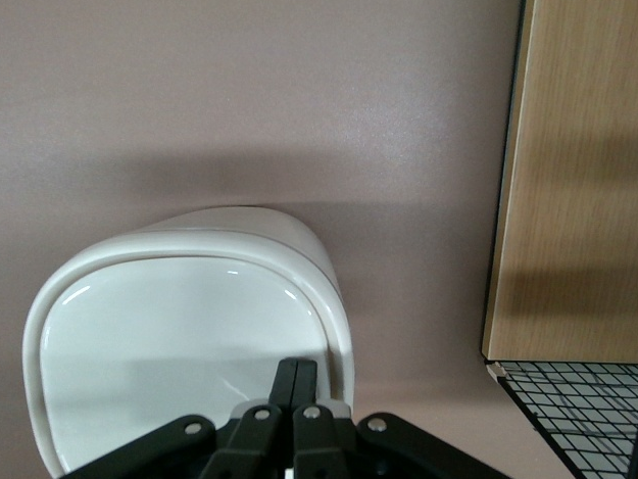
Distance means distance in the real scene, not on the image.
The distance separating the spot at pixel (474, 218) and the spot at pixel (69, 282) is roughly 24.4 cm.
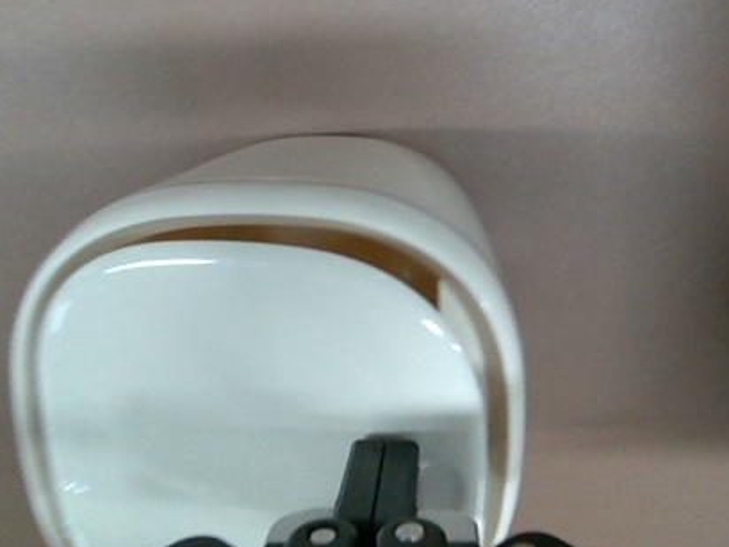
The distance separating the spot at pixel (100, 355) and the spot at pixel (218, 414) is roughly 2.8 cm.
